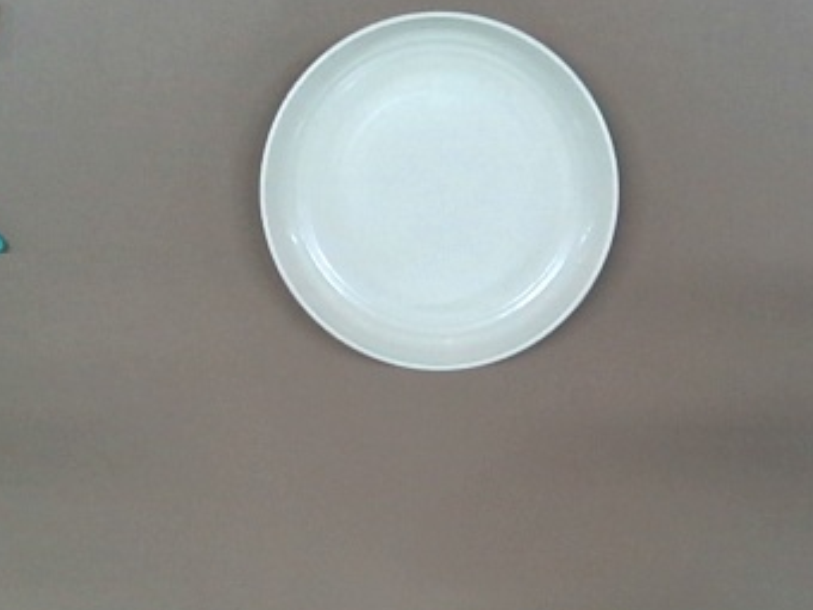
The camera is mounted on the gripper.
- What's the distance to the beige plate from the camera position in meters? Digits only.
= 0.531
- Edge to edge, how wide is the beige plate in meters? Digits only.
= 0.199
